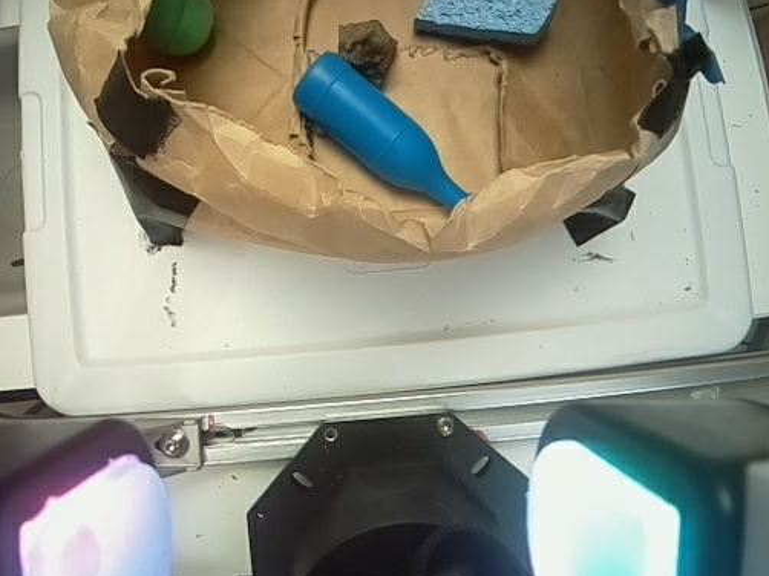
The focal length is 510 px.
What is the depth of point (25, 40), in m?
0.29
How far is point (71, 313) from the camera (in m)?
0.28
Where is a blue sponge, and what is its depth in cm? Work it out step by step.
Pixel: (506, 11)
Edges: (425, 3), (552, 16)
Span in the image = sqrt((552 - 425)^2 + (16 - 3)^2) = 128 px
Actual span ≈ 6.5 cm
Distance = focal length * actual span / span in the image = 510 * 6.5 / 128 = 25.9 cm
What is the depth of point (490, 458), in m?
0.26
